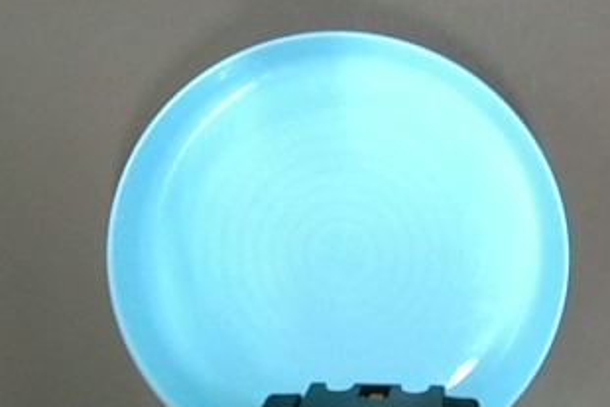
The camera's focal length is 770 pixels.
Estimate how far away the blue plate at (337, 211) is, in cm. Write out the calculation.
Physical span ≈ 18.5 cm
Edge pixels: (109, 256), (564, 214)
Apparent span = √((564 - 109)² + (256 - 214)²) = 457 px
Depth = focal length · physical span / apparent span = 770 · 18.5 / 457 = 31.2 cm
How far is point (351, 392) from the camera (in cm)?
15.9
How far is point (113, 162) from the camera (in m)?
0.317
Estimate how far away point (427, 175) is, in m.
0.318
